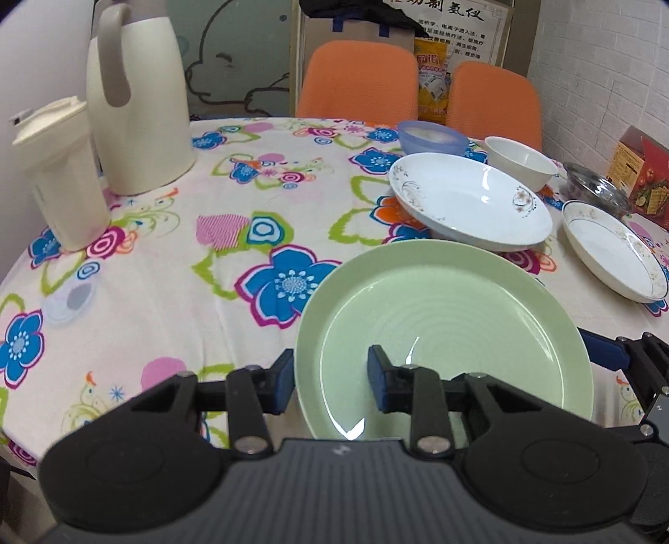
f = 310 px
Prompt: Please tell me the depth of the surface at <240, 275> as seen from the camera.
Response: Roughly 0.224 metres from the viewpoint.

Prompt: Compare the surface at <326, 265> with the surface at <506, 129>: which one is closer to the camera?
Response: The surface at <326, 265> is closer to the camera.

Prompt: Depth check: which is nearer the camera, the surface at <441, 491> or the surface at <175, 136>?
Response: Going with the surface at <441, 491>.

Prompt: How far from the camera would you say the surface at <247, 19> is?
Response: The surface at <247, 19> sits about 1.011 metres away.

Prompt: What's the distance from my viewpoint to the surface at <420, 319>?
Response: 0.176 metres or so.

